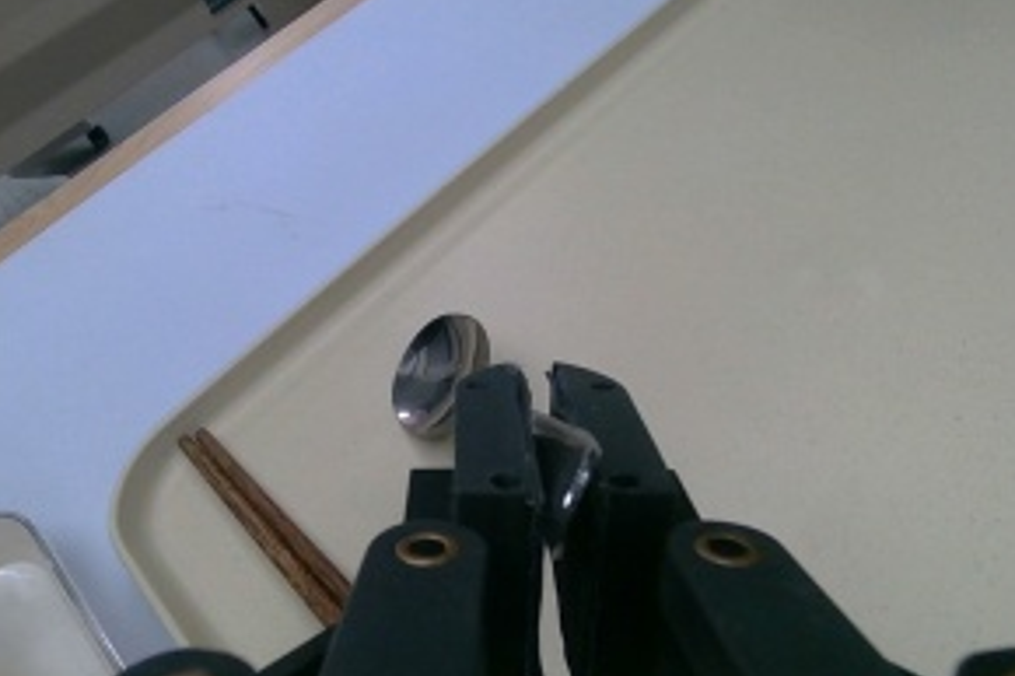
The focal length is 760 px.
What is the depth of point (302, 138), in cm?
36.7
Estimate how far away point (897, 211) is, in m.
0.220
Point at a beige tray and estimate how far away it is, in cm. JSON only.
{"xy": [813, 222], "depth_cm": 22.7}
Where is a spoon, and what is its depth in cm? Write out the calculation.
Location: (446, 352)
Edges: (406, 426), (470, 316)
Size in pixels = sqrt((470 - 406)**2 + (426 - 316)**2) = 127 px
True size ~ 3.7 cm
Depth = focal length * true size / size in pixels = 760 * 3.7 / 127 = 22.1 cm
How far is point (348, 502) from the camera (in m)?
0.213
